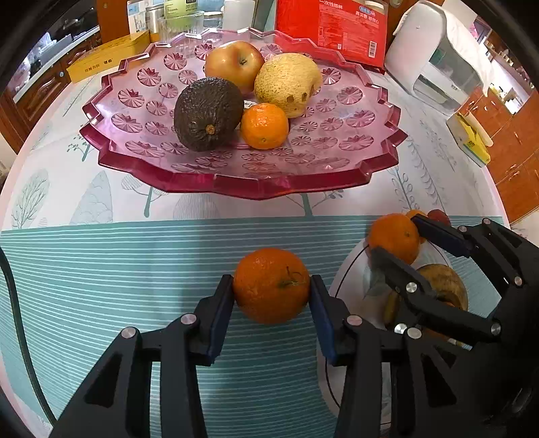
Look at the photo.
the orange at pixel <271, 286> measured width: 4.1 centimetres.
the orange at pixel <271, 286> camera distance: 10.0 centimetres.
